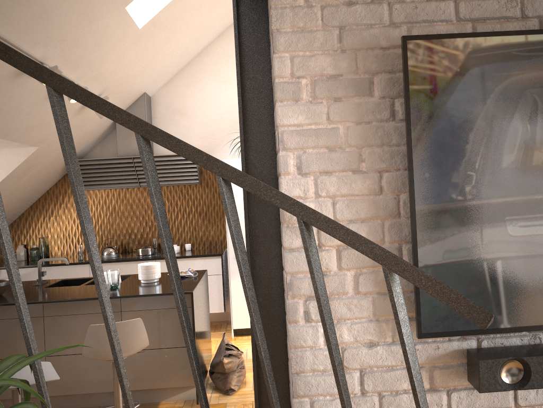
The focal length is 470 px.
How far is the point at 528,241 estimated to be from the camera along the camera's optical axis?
1309 millimetres

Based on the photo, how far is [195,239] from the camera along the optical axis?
19.8ft

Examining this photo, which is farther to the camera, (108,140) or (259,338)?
(108,140)

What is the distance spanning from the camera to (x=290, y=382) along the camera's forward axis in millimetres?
1431

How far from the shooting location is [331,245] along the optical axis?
1366mm

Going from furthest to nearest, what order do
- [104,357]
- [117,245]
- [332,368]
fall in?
[117,245], [104,357], [332,368]

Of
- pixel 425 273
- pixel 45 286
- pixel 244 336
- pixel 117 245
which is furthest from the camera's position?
pixel 117 245

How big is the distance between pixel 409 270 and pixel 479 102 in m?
0.52

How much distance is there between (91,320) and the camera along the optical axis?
3.68 metres

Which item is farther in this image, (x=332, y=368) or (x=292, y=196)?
(x=292, y=196)

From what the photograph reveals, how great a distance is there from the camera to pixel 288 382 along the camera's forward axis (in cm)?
151

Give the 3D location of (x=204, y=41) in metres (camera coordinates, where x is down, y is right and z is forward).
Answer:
(-1.78, -0.84, 5.90)

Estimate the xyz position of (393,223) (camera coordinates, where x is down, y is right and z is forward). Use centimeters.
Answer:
(12, 36, 137)

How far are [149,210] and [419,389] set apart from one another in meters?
5.25

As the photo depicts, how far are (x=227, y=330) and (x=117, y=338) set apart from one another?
14.8ft

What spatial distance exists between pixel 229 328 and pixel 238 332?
14.6 inches

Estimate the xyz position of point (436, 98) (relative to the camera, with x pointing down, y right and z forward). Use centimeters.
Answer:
(-24, 45, 130)

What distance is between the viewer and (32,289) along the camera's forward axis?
12.5ft

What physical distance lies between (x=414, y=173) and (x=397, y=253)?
25cm

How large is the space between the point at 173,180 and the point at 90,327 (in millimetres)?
3310

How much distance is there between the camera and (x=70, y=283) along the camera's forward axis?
4266 mm

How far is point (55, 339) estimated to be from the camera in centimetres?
367

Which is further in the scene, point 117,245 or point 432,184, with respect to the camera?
point 117,245
